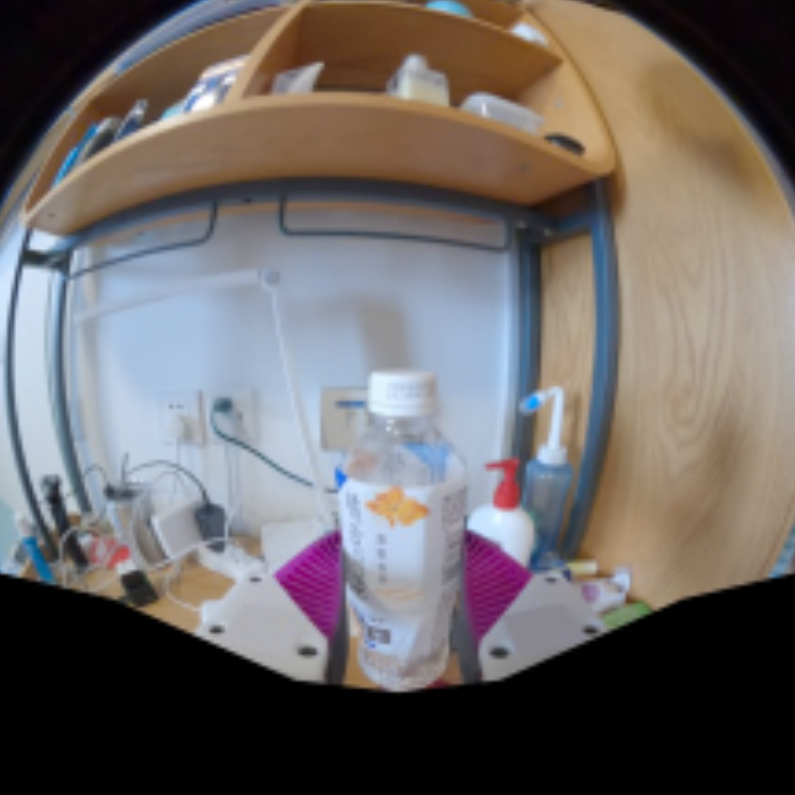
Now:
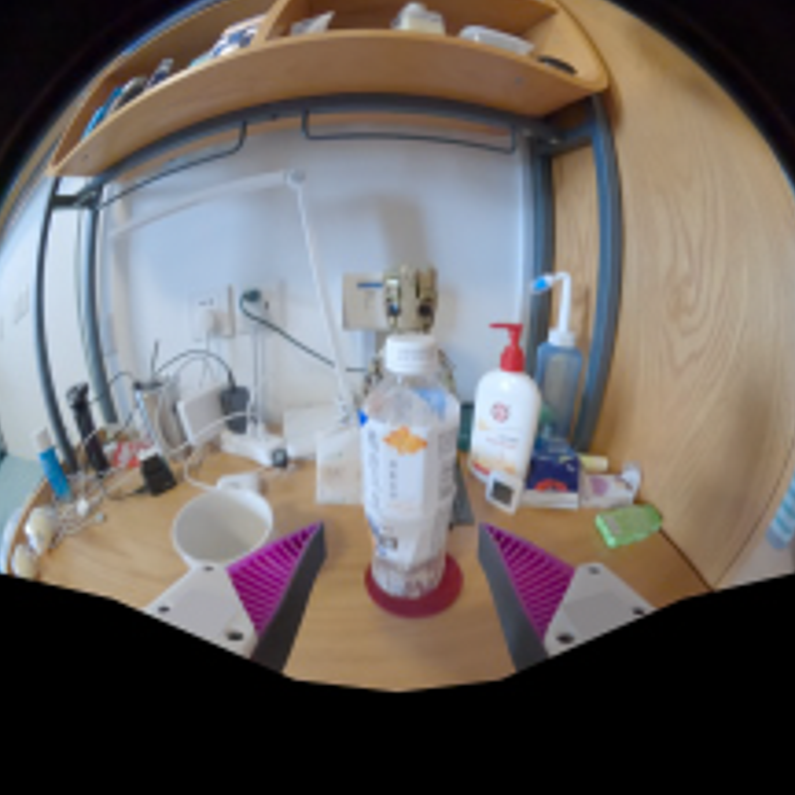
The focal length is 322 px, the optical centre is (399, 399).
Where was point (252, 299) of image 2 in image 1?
[224, 410]
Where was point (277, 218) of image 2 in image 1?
[251, 321]
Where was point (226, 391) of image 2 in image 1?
[201, 509]
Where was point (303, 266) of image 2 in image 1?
[278, 378]
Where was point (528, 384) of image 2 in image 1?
[521, 519]
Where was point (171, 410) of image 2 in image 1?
[145, 523]
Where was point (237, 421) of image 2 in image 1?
[215, 545]
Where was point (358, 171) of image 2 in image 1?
[338, 269]
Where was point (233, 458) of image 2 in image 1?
[212, 574]
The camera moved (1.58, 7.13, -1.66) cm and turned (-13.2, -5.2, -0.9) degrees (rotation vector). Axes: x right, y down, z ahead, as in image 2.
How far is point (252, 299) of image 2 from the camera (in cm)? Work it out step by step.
Match in image 1: (224, 410)
Lens distortion: too large to triangulate
Depth by eye ≈ 44.7 cm
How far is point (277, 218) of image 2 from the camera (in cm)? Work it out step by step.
Match in image 1: (251, 321)
Lens distortion: too large to triangulate
Depth by eye ≈ 42.0 cm
